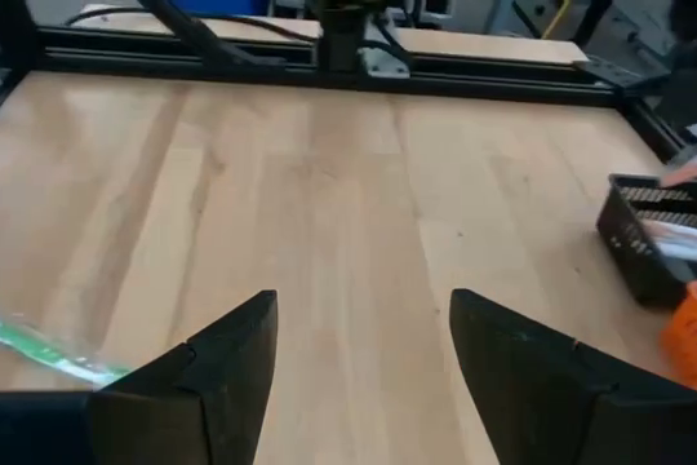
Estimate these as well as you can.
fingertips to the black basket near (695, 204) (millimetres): 416
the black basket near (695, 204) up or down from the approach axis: down
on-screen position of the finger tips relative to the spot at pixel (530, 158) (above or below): below
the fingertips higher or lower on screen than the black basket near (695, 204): lower
